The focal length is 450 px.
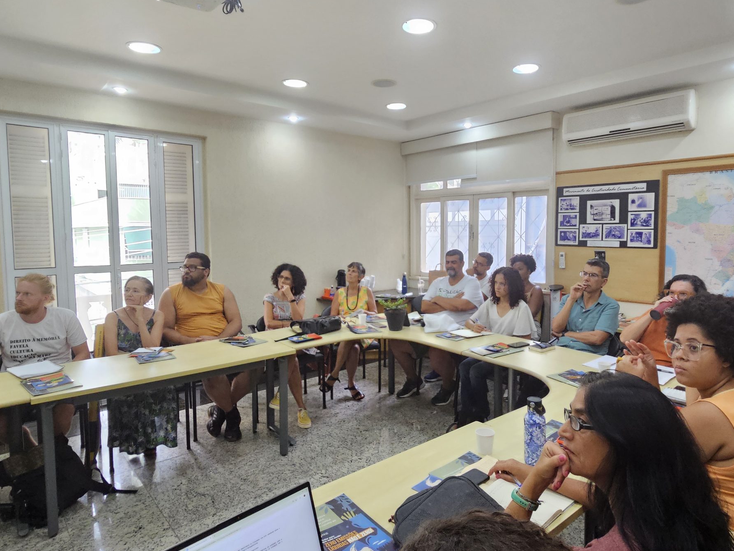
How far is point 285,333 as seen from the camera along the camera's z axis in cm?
364

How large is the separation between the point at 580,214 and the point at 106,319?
14.0 ft

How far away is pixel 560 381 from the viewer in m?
2.44

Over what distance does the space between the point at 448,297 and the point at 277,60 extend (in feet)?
8.54

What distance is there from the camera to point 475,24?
2.77 metres

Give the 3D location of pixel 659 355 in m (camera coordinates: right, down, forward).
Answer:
(1.92, 0.52, 2.89)

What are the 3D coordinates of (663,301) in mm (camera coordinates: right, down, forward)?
(1895, 161, 2809)

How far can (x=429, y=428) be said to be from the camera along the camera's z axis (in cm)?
357

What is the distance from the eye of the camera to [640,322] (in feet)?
9.34

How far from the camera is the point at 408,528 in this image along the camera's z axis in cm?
117

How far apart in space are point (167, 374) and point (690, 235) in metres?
4.17

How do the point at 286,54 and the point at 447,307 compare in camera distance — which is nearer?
the point at 286,54

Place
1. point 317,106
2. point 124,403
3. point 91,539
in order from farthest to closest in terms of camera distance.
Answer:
1. point 317,106
2. point 124,403
3. point 91,539

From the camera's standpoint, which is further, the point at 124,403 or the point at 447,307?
the point at 447,307

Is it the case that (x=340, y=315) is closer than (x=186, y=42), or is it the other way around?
(x=186, y=42)

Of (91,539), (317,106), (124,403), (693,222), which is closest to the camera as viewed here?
(91,539)

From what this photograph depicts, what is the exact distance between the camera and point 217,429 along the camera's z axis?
3.52m

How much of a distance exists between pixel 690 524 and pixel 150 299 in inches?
133

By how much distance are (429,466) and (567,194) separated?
383cm

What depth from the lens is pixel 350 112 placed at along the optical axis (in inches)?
196

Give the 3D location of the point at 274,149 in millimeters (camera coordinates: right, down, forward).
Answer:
(-1034, -1421, 5055)

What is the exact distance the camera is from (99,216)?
415cm

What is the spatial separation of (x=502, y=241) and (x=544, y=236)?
0.57 meters
